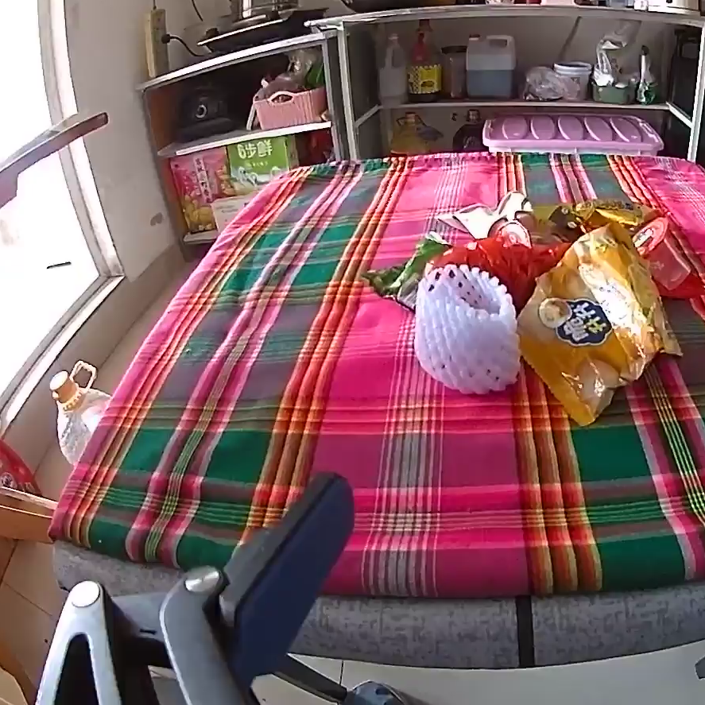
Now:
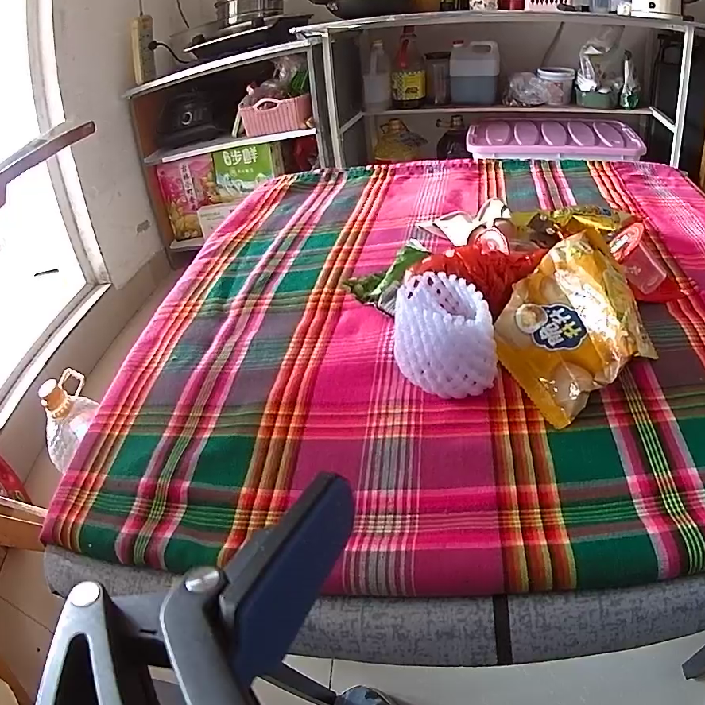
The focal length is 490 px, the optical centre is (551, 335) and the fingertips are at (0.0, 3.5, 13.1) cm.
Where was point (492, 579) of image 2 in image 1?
[516, 579]
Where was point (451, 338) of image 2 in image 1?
[474, 332]
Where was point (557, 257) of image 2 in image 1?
[581, 250]
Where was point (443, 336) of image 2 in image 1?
[466, 330]
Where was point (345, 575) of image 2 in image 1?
[364, 575]
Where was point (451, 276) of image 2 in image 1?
[474, 269]
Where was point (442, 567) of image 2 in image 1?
[464, 566]
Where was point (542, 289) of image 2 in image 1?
[566, 283]
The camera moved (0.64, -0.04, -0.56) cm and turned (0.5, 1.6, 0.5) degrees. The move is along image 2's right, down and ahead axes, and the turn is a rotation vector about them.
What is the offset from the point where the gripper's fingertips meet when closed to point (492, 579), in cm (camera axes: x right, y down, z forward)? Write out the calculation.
In image 1: (516, 579)
Lens distortion: too large to triangulate
Depth by eye ≈ 19.0 cm
Right of the camera ≈ -2.5 cm
Down from the camera ≈ 10.4 cm
Offset = (right, down, depth) − fingertips = (-2.5, 10.4, 19.0) − (0.0, 3.5, 13.1) = (-2.5, 6.9, 5.9) cm
Between the fingers? no
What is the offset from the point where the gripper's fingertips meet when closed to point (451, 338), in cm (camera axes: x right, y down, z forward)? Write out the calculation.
In image 1: (474, 332)
Lens distortion: small
Without the rotation = (474, 332) rotated by (-0.5, -1.6, -0.5) degrees = (460, 337)
Parallax in x = 460 − 451 = 9 px, too small to triangulate
Depth by eye ≈ 26.3 cm
Right of the camera = (x − centre x) × depth ÷ focal length = (451 − 551) × 26.3 ÷ 490 = -5.4 cm
Down from the camera = (y − centre y) × depth ÷ focal length = (338 − 335) × 26.3 ÷ 490 = 0.2 cm
Offset = (right, down, depth) − fingertips = (-5.4, 0.2, 26.3) − (0.0, 3.5, 13.1) = (-5.4, -3.3, 13.2) cm
Between the fingers? no
